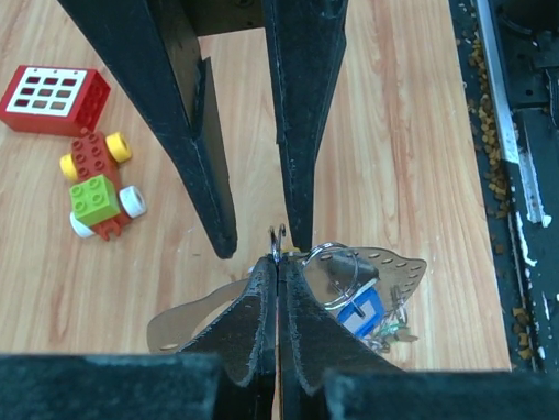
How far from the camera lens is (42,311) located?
0.41 metres

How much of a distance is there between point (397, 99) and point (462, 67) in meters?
0.08

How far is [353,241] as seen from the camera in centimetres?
39.1

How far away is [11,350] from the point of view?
0.41 m

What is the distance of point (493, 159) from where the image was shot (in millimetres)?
412

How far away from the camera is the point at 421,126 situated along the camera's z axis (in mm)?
423

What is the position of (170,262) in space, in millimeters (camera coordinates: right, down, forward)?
(-94, 45, 412)

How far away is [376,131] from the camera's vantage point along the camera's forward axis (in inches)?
16.87

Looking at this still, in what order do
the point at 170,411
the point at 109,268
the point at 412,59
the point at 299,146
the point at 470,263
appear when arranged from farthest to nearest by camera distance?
the point at 412,59 → the point at 109,268 → the point at 470,263 → the point at 299,146 → the point at 170,411

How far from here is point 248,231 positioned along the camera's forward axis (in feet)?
1.35

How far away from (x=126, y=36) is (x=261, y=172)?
12.97 inches

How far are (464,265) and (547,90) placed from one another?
175 millimetres

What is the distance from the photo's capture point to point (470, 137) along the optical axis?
0.41 m

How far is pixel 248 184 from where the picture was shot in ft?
1.41

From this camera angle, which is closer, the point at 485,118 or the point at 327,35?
the point at 327,35

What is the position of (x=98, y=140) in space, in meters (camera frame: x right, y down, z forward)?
(-0.169, -0.065, 0.444)

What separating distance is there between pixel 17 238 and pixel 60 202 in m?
0.05

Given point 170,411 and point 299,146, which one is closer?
point 170,411

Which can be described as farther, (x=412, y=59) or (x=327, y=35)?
(x=412, y=59)

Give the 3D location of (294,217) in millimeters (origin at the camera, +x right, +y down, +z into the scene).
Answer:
(5, 2, 140)

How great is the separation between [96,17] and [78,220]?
329 millimetres

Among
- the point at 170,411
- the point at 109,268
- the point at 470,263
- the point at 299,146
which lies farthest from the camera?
the point at 109,268

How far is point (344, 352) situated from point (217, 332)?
2.4 centimetres
